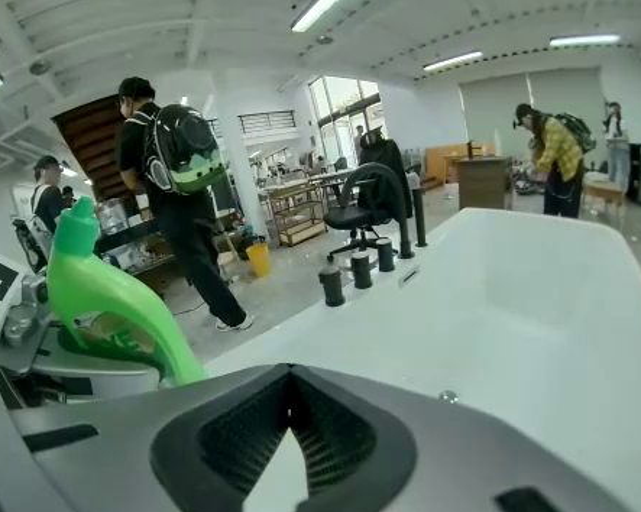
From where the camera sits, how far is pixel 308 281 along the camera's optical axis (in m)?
1.804

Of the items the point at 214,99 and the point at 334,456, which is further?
the point at 214,99

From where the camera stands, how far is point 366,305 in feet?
1.641

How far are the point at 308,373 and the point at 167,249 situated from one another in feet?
9.345

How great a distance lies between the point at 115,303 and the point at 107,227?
12.217 feet

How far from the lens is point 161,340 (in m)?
0.135

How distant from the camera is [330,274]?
47.2 centimetres

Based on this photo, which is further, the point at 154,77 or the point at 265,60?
the point at 265,60

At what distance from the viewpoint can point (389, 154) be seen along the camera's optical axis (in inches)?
62.86

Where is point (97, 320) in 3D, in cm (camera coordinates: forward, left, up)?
(10.6, 15.7, -4.7)

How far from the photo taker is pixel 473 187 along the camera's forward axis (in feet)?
6.158

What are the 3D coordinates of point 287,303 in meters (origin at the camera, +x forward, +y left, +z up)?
(1.554, 0.238, -0.343)

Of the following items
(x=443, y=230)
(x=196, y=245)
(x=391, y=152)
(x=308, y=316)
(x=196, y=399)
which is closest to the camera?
(x=196, y=399)

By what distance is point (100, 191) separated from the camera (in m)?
2.478

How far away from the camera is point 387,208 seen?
1.709m

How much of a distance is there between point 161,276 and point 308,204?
2100 mm

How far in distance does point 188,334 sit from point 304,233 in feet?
6.041

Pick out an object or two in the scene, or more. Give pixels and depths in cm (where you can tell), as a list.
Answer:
- office chair [374, 207]: 164.0 cm
- bottle [106, 294]: 10.7 cm
- tub [547, 300]
